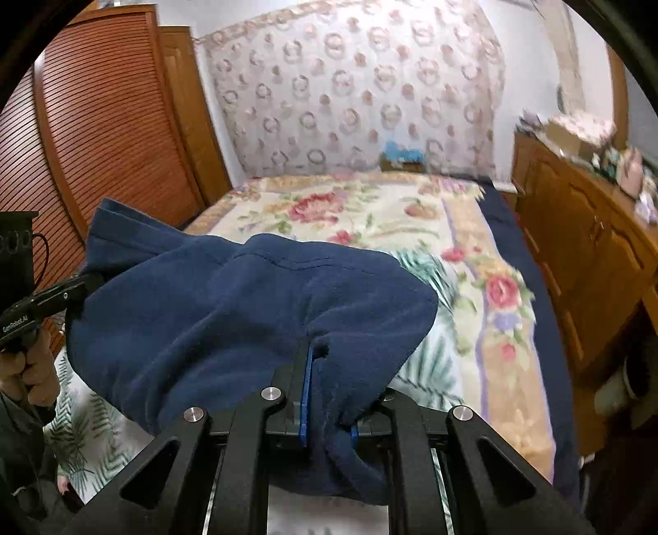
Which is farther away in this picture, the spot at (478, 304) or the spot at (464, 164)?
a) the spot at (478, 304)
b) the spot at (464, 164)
b)
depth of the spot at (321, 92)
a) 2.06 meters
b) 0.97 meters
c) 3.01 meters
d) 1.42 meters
d)
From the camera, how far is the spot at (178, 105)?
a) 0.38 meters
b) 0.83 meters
b)
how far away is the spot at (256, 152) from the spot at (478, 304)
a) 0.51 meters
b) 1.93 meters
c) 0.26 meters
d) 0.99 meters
b)
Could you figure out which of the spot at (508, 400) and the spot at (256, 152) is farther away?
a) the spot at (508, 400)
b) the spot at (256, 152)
b)
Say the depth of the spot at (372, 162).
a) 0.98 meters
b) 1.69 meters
b)
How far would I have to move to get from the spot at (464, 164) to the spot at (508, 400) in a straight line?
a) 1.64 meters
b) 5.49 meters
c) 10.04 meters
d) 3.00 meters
a)
